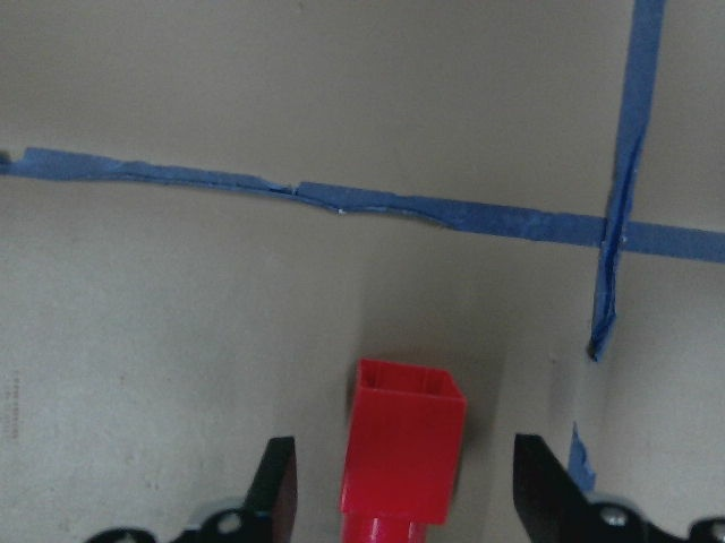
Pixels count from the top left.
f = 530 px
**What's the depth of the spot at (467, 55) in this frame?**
About 17.0 cm

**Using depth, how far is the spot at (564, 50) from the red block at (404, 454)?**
About 13.6 cm

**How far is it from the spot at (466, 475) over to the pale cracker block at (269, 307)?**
Pale cracker block not found

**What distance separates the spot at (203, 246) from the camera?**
About 17.4 cm

